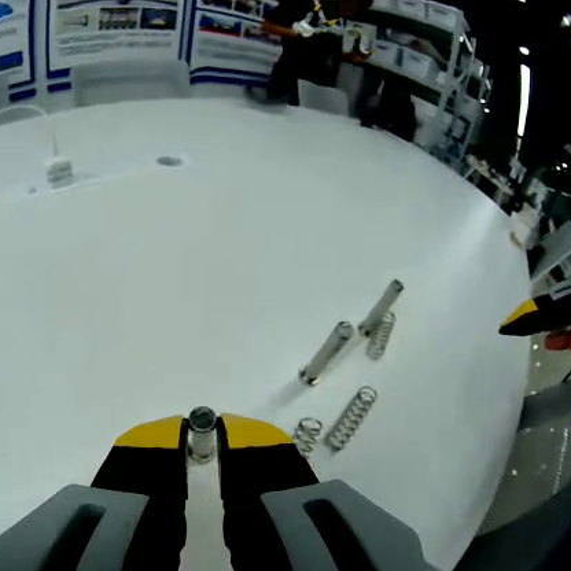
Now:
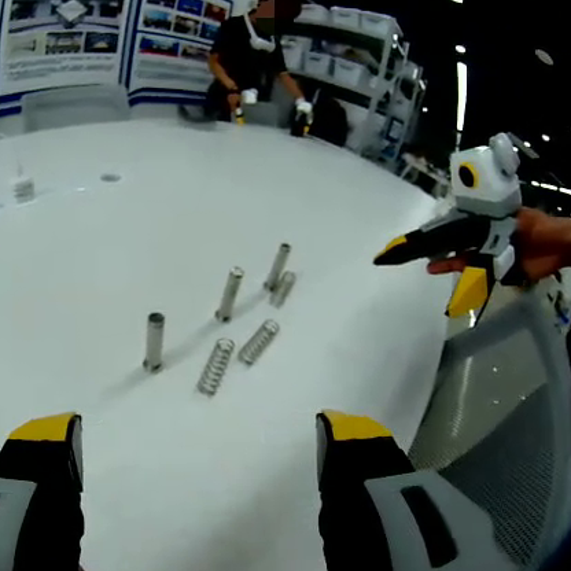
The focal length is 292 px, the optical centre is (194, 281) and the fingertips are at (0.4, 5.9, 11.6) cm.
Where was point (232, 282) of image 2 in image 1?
[336, 342]
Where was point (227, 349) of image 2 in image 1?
[312, 431]
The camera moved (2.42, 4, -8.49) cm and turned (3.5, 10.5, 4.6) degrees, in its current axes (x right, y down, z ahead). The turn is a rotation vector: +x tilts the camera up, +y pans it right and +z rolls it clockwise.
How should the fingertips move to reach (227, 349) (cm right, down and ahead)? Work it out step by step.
In image 1: (312, 431)
Lens distortion: too large to triangulate
Depth by eye: about 24.4 cm
Right of the camera = (x - centre x) * depth / focal length = (227 - 194) * 24.4 / 292 = 2.8 cm
Down from the camera = (y - centre y) * depth / focal length = (349 - 281) * 24.4 / 292 = 5.7 cm
From the fingertips = (right, down, depth) - fingertips = (2.8, 5.7, 24.4) - (0.4, 5.9, 11.6) = (2.4, -0.2, 12.8) cm
Between the fingers? no
